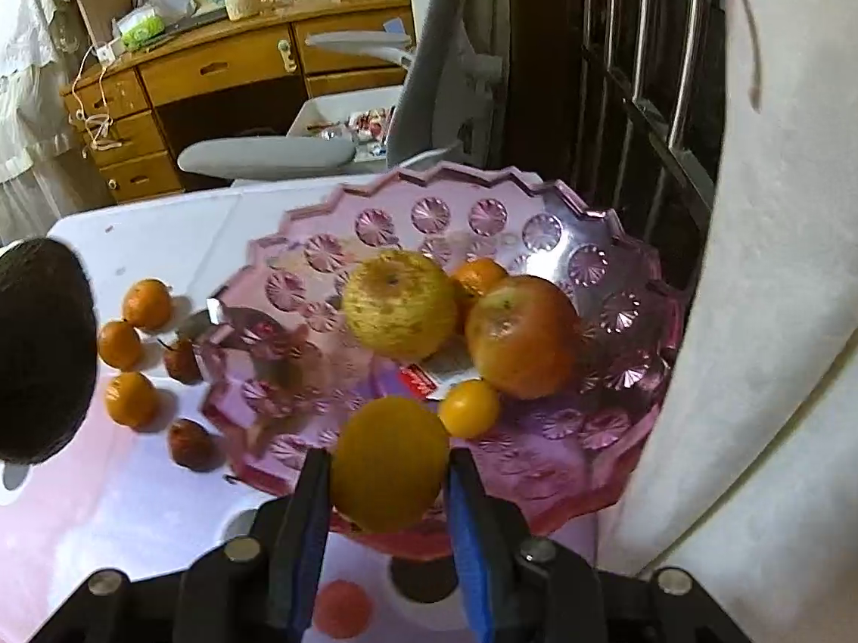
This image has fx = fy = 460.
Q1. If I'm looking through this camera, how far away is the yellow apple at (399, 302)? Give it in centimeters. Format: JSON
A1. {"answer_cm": 26.0}

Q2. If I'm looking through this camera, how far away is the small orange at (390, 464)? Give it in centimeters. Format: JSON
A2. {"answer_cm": 10.7}

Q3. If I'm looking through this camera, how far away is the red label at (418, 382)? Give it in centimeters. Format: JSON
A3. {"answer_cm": 29.3}

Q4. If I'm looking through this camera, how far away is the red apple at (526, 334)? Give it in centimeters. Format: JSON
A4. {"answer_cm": 23.3}

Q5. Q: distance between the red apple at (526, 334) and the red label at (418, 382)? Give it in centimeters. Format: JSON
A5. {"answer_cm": 8.5}

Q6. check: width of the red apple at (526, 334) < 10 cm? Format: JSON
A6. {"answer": true}

